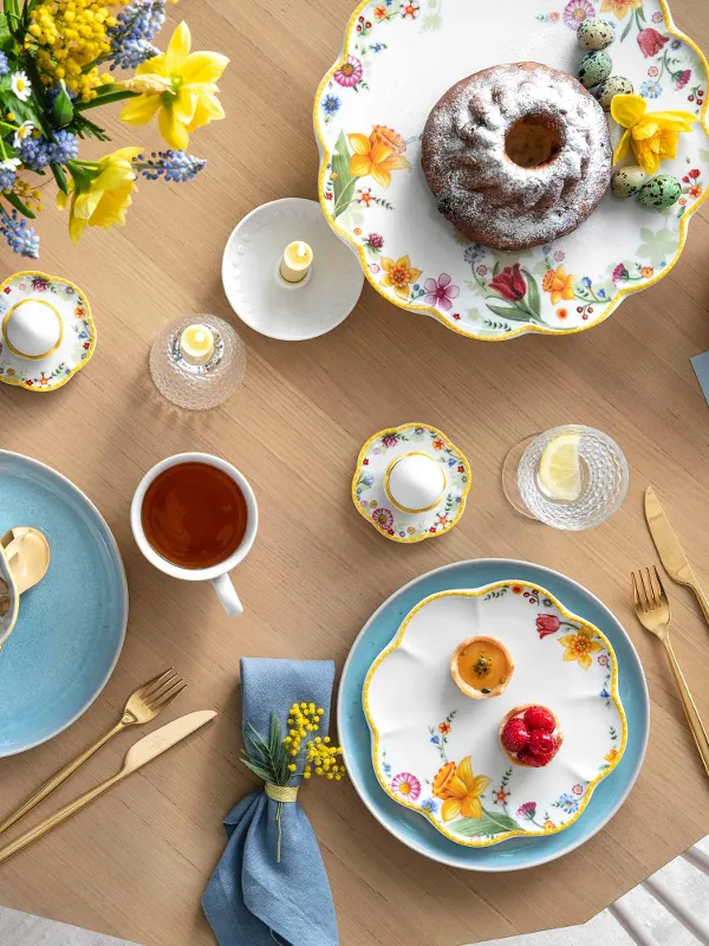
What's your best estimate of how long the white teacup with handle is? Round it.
around 14 cm
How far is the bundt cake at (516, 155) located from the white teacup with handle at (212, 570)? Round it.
around 42 cm
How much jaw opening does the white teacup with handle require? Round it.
around 10 cm
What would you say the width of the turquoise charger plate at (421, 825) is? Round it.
around 26 cm
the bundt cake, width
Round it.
around 15 cm
